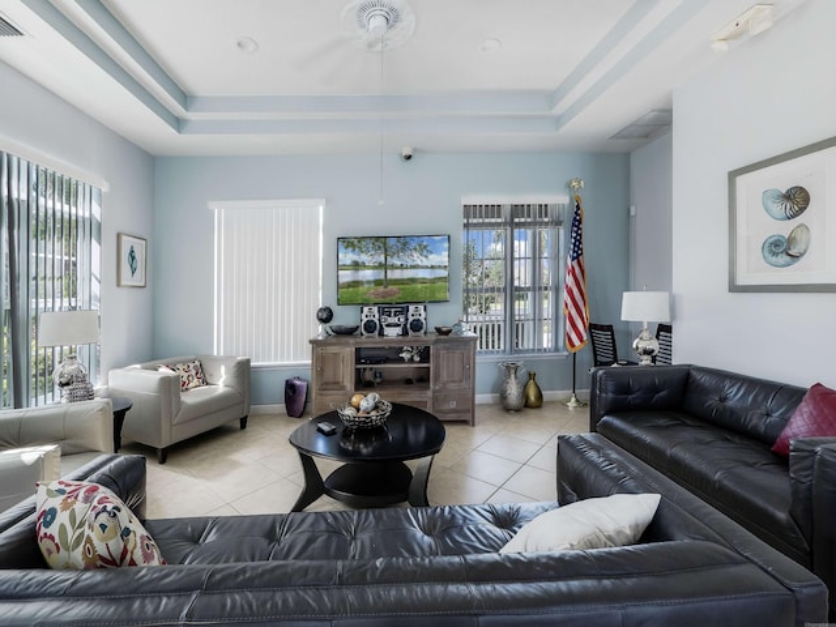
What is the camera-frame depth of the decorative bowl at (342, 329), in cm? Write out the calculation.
Edge pixels: (328, 329), (359, 329)
True size parallel to the image plane ≈ 32.5 cm
Apparent size = 359 - 328 = 31 px
Focal length ≈ 390 px
Depth = focal length · true size / apparent size = 390 · 32.5 / 31 = 408.9 cm
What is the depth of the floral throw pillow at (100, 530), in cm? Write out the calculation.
Edge pixels: (38, 545), (158, 545)
True size parallel to the image plane ≈ 30.2 cm
Apparent size = 158 - 38 = 120 px
Depth = focal length · true size / apparent size = 390 · 30.2 / 120 = 98.2 cm
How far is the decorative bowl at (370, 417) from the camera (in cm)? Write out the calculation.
Edge pixels: (338, 417), (392, 407)
True size parallel to the image plane ≈ 34.8 cm
Apparent size = √((392 - 338)² + (417 - 407)²) = 55 px
Depth = focal length · true size / apparent size = 390 · 34.8 / 55 = 246.8 cm
